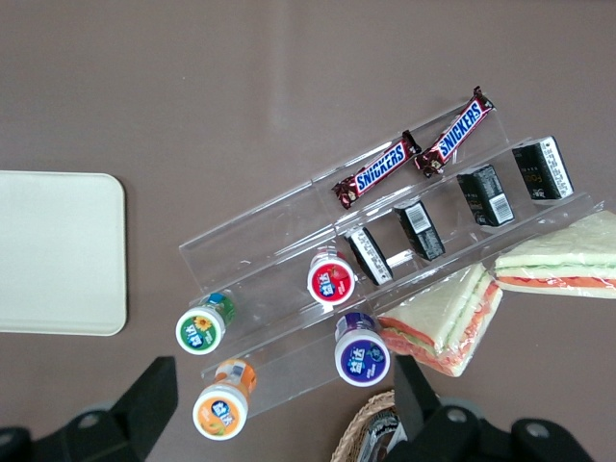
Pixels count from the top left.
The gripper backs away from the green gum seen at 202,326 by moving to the right.
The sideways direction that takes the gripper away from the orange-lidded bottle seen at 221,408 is right.
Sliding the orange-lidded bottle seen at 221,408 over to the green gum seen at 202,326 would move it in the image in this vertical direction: up.
